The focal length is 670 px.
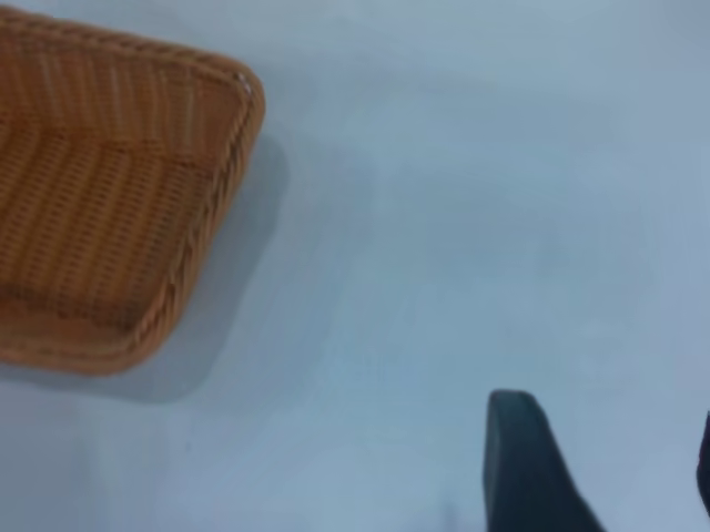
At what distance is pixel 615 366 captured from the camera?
1.363 ft

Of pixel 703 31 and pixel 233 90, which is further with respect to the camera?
pixel 703 31

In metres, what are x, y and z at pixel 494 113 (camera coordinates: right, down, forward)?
(0.103, -0.113, 0.482)

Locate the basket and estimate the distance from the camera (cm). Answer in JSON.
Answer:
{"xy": [100, 221], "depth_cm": 44.3}

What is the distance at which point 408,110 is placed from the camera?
0.48 metres

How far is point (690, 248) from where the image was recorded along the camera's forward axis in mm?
442

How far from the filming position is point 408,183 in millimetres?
464

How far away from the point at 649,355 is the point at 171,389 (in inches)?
11.57

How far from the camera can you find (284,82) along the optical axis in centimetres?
49.6

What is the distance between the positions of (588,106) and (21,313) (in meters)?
0.40

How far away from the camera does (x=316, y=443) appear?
40.2cm

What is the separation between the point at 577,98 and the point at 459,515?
29.8 centimetres

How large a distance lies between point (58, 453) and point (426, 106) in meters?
0.33

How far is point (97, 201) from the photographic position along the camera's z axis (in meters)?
0.45

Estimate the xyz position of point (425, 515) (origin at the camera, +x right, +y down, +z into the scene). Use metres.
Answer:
(0.043, 0.139, 0.386)

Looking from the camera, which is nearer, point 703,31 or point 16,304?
point 16,304

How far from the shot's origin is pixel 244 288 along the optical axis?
0.44 meters
